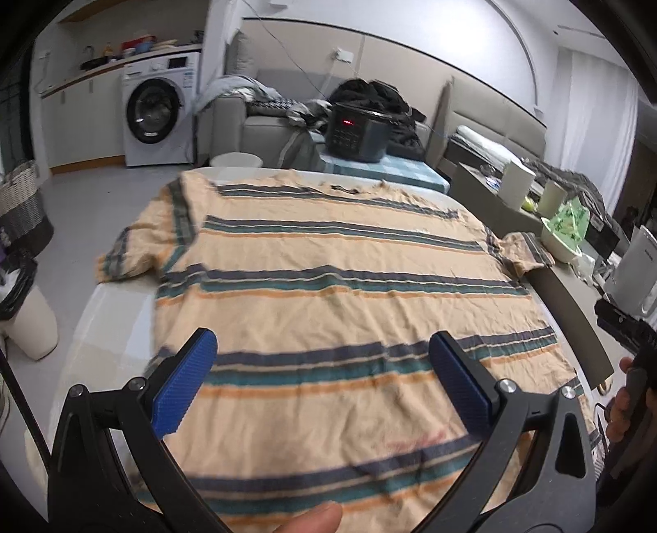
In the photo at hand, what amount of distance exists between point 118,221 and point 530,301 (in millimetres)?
1738

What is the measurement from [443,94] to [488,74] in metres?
0.780

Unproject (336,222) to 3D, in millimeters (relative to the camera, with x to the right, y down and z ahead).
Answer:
(28, -60, 425)

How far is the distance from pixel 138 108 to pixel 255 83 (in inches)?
38.02

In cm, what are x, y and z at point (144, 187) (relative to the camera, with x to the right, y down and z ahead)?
(-122.4, -49.0, 137.6)

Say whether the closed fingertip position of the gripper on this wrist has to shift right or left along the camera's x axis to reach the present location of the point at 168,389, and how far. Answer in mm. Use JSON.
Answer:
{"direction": "left", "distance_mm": 51}

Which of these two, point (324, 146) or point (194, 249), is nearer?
point (194, 249)

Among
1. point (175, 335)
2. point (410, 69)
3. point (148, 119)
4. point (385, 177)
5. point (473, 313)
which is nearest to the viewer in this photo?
point (175, 335)

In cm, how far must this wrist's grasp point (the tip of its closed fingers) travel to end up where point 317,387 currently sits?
11.4

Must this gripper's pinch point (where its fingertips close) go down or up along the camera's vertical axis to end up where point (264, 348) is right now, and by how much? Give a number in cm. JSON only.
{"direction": "down", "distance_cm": 5.5}

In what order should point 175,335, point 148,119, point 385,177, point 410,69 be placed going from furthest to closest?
point 410,69
point 148,119
point 385,177
point 175,335

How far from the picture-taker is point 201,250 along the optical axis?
31.6cm

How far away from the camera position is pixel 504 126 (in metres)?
2.187

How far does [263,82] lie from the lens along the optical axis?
1749mm

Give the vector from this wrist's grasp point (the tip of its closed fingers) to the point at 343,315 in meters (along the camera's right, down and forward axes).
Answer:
(0.025, 0.031, 0.144)

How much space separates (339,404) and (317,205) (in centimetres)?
34.7

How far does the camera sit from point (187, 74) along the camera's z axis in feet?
3.945

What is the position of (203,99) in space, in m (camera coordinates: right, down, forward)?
(-0.719, -0.974, 1.185)

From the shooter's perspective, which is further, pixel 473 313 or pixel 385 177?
pixel 385 177

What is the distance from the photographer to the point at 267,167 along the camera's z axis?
1.541 meters

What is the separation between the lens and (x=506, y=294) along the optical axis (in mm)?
352

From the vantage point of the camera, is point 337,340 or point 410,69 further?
point 410,69

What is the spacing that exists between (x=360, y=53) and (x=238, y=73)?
121.5 cm

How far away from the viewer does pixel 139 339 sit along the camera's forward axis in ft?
0.663

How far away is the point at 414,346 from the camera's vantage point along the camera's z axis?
0.833 feet

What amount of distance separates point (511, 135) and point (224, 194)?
3.546m

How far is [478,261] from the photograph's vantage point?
41.4cm
